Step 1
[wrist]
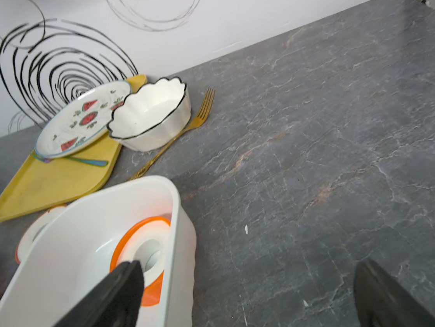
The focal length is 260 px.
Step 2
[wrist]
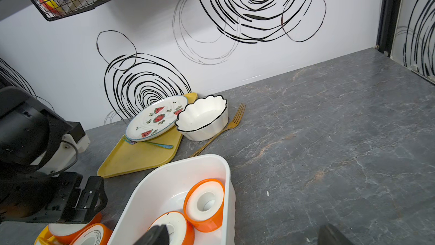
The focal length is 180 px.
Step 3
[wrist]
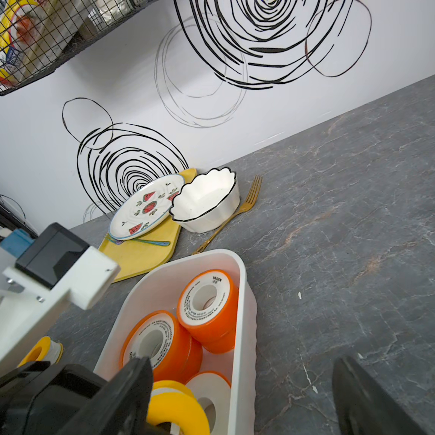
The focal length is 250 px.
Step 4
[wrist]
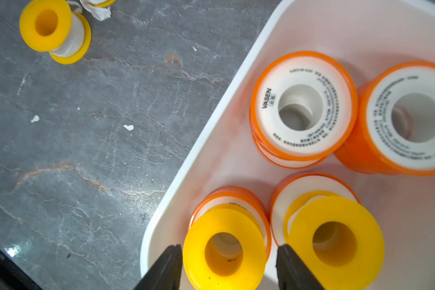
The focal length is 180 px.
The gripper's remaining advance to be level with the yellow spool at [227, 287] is 1.0cm.
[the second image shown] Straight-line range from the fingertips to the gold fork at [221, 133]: 35.5cm.
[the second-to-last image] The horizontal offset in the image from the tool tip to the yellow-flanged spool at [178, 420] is 4.1cm to the left.
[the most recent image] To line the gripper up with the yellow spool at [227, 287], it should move 0.1cm to the left and 4.6cm down.
